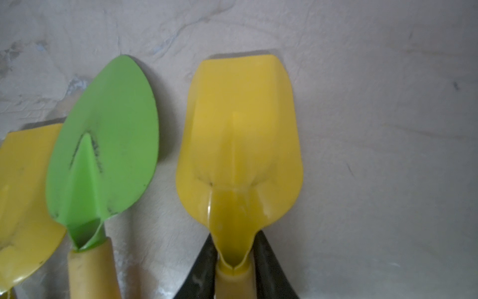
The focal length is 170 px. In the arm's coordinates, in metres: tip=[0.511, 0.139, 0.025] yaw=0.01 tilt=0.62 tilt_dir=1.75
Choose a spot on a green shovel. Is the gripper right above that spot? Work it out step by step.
Green shovel: at (103, 159)
Going straight down, the gripper lands at: (237, 244)
Error right in the picture ≈ -0.068 m
Error up in the picture ≈ 0.043 m
Picture right, in the arm's axes = (cos(yaw), sin(yaw)) = (cos(0.01), sin(0.01)) = (1.000, 0.010)
Picture up, in the arm's axes = (-sin(yaw), cos(yaw)) = (-0.010, 1.000)
Move = error right × picture right + error up × picture up = -0.068 × (1.000, 0.010) + 0.043 × (-0.010, 1.000) = (-0.068, 0.042) m
New position = tip + move = (0.511, 0.139) + (-0.068, 0.042) = (0.443, 0.181) m
Distance to move = √((-0.068)² + 0.042²) = 0.080 m
Lined up (within 0.02 m)? 0.080 ≥ 0.02, so no
